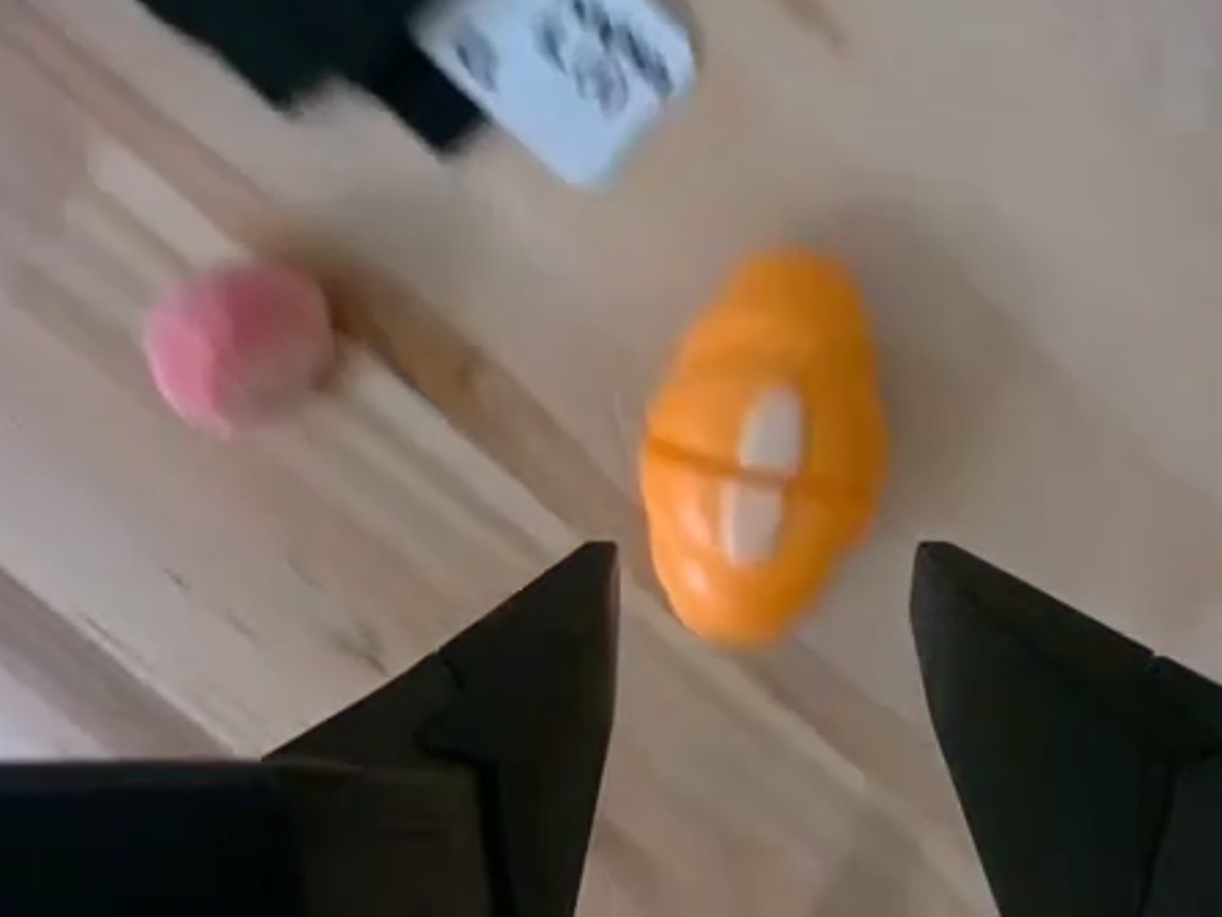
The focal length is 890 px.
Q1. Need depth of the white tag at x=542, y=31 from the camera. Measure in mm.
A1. Approximately 163 mm.

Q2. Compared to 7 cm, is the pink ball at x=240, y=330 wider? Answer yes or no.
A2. No.

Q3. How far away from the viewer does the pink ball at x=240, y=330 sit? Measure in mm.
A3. Approximately 151 mm.

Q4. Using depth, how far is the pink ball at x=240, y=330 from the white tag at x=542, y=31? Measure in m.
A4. Approximately 0.077 m.

